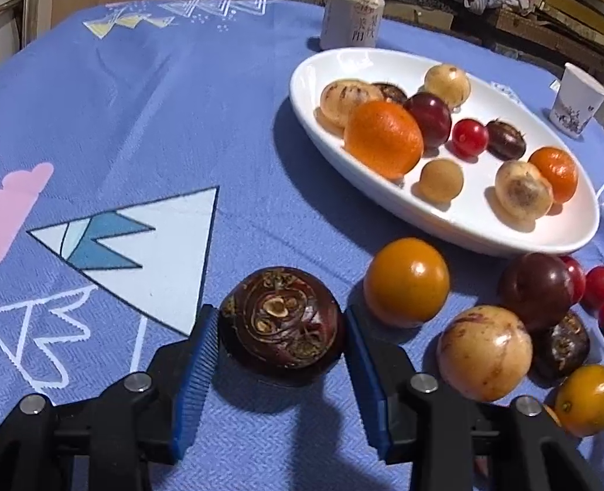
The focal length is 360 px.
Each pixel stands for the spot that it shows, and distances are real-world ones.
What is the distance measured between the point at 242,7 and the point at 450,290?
46.8cm

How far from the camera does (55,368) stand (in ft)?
0.390

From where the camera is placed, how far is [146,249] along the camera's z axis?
16.7cm

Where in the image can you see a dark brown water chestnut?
[281,316]

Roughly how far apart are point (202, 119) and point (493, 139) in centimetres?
23.5

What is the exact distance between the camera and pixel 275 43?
36.7 centimetres

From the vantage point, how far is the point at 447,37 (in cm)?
52.6

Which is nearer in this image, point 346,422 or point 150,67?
point 346,422

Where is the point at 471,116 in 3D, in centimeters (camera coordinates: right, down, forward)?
(16.9, -12.4, 31.2)

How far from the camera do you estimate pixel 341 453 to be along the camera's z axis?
122 mm

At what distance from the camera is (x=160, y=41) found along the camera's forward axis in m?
0.334

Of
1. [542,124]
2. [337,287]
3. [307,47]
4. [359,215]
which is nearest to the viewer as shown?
[337,287]

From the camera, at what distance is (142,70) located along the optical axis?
28.5cm

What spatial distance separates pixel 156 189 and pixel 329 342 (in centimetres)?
14.0

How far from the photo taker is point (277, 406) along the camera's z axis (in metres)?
0.130

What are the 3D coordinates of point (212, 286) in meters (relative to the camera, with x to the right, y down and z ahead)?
(-0.040, 0.019, 0.161)

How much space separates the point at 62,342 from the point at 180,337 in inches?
2.15

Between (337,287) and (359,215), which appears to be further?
(359,215)
